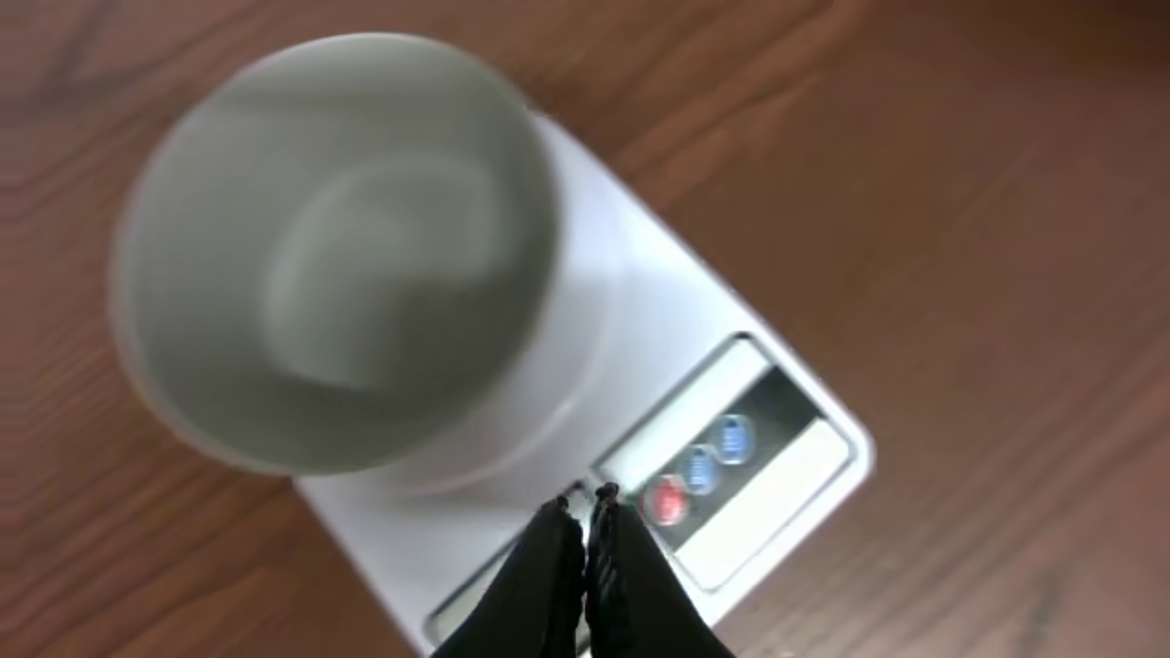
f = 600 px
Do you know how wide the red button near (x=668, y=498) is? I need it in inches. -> 0.6
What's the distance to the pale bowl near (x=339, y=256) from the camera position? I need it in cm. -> 19.8
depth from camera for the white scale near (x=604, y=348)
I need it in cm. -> 19.7
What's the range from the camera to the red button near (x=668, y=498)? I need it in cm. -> 19.0
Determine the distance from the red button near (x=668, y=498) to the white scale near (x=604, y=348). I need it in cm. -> 5.2
